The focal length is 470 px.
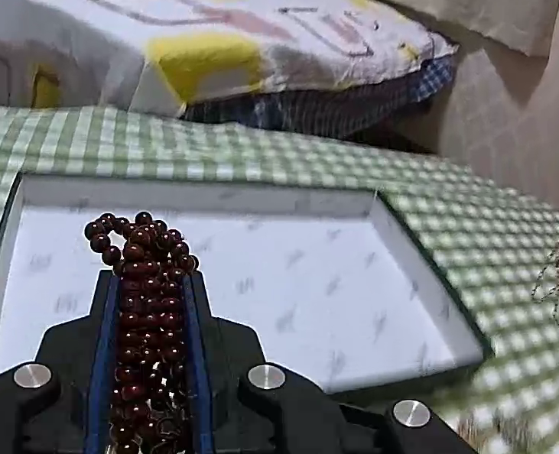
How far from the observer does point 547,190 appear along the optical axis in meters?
1.641

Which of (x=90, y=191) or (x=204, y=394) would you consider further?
(x=90, y=191)

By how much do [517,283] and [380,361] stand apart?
0.743ft

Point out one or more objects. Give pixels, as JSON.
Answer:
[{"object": "dark red bead bracelet", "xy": [152, 351]}]

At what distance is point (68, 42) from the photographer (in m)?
0.611

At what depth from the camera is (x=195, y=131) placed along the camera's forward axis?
0.579 meters

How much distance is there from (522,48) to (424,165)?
1126 mm

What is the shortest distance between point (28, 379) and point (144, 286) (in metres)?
0.052

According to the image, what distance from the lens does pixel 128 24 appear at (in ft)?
2.036

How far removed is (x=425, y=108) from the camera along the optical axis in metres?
1.801

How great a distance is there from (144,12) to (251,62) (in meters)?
0.202

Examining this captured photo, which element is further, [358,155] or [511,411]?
[358,155]

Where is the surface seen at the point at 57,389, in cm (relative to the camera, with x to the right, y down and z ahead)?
(-3.6, 2.9, 7.1)

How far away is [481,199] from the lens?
599mm

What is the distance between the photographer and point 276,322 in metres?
0.329

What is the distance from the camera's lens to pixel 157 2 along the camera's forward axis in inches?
31.12

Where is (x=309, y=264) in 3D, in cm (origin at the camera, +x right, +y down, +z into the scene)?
(2.5, 3.0, 39.1)

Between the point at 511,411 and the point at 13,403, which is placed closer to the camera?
the point at 13,403
